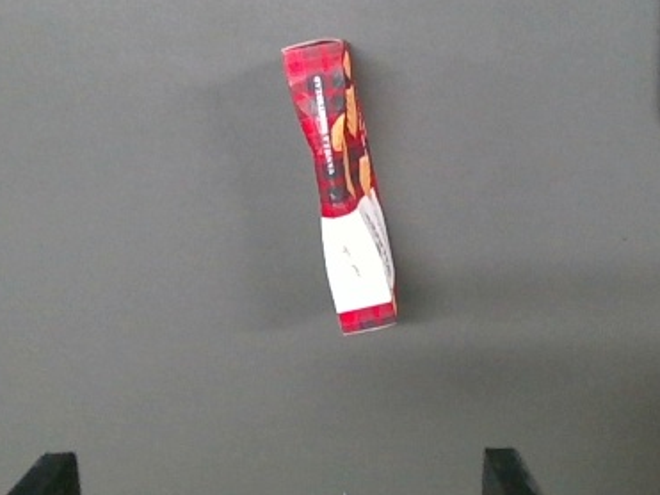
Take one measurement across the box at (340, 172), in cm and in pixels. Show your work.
Real span ≈ 21.3 cm
Edge pixels: (313, 42), (373, 328)
Apparent span = √((373 - 313)² + (328 - 42)²) = 292 px
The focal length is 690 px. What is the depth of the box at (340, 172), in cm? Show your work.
Distance = focal length · real span / apparent span = 690 · 21.3 / 292 = 50.3 cm
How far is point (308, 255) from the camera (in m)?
0.60
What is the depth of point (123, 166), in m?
0.59
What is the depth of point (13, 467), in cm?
66.3
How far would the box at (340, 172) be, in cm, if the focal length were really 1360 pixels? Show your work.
Distance = focal length · real span / apparent span = 1360 · 21.3 / 292 = 99.2 cm
